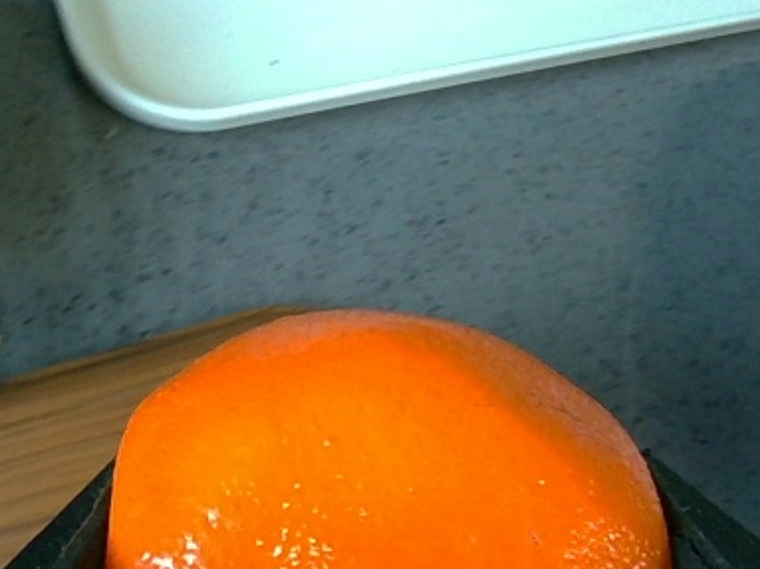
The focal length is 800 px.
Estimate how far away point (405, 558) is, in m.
0.074
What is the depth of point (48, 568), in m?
0.074
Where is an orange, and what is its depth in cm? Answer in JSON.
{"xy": [389, 556], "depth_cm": 7.4}
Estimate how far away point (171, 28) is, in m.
0.227
